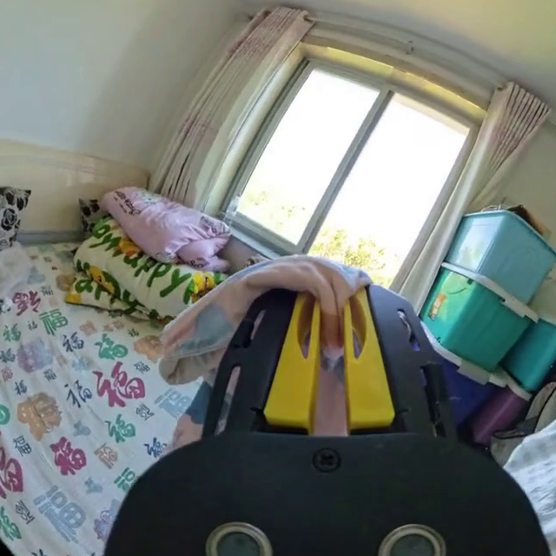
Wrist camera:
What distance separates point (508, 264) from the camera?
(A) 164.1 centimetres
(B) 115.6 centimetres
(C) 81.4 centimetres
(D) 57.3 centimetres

(D)

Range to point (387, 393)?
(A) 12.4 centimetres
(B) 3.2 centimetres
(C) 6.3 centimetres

(C)

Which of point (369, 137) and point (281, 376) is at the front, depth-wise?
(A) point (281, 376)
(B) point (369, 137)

(A)

